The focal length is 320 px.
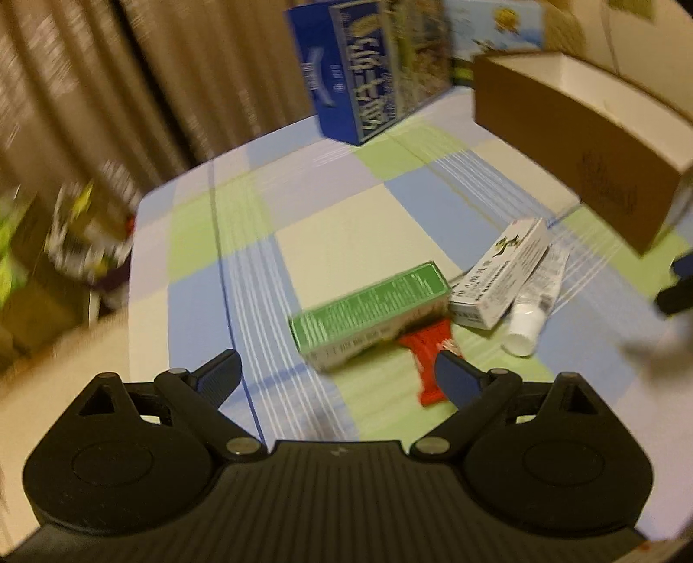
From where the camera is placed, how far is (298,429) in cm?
22.7

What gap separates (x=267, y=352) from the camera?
10.86 inches

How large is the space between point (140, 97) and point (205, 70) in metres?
0.300

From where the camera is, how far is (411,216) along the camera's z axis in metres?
0.346

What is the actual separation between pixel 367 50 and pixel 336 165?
177 millimetres

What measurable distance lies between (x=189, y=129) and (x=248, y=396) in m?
1.348

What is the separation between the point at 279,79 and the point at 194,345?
1.352m

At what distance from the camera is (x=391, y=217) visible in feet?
1.151

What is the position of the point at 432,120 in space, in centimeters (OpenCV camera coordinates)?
(15.5, -25.9, 47.9)

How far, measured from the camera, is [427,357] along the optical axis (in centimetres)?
22.3

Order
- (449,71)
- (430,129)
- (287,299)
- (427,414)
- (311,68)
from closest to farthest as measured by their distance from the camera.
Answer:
(427,414) → (287,299) → (311,68) → (430,129) → (449,71)

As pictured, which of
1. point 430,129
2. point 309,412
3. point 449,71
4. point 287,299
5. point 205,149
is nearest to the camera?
point 309,412

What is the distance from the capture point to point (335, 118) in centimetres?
45.1

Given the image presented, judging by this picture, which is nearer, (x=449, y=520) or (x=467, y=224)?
(x=449, y=520)

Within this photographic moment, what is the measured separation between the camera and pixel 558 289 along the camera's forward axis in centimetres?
24.0

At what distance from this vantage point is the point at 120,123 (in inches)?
40.32

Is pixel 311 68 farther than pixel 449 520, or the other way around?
pixel 311 68

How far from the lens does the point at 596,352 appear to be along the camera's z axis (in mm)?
201

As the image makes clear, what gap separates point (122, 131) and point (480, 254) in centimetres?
145.1

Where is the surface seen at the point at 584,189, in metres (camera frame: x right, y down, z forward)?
(0.293, -0.103, 0.295)

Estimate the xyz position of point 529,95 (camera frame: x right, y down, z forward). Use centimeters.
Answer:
(23.8, -22.6, 30.7)

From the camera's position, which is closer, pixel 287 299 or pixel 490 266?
pixel 490 266

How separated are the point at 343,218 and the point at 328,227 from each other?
2.1 cm
